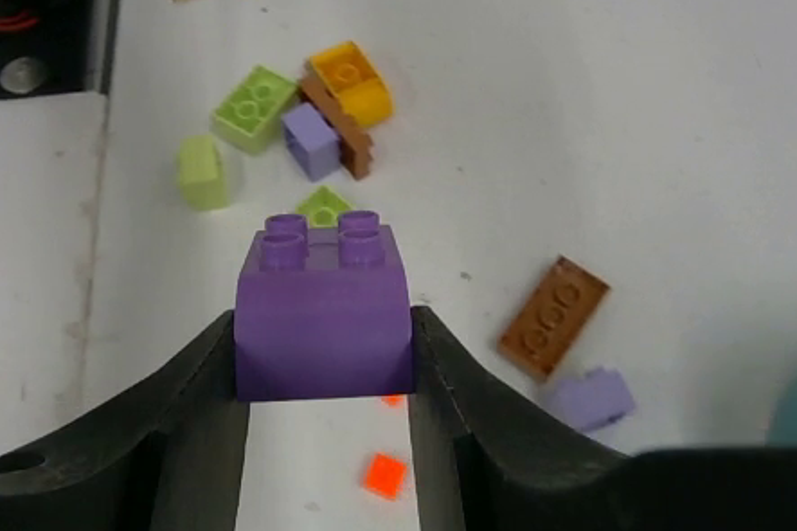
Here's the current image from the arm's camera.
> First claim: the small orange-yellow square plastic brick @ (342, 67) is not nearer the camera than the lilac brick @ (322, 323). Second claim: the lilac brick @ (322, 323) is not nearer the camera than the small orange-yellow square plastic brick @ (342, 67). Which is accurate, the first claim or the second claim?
the first claim
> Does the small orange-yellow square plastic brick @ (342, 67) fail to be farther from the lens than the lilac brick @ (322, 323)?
no
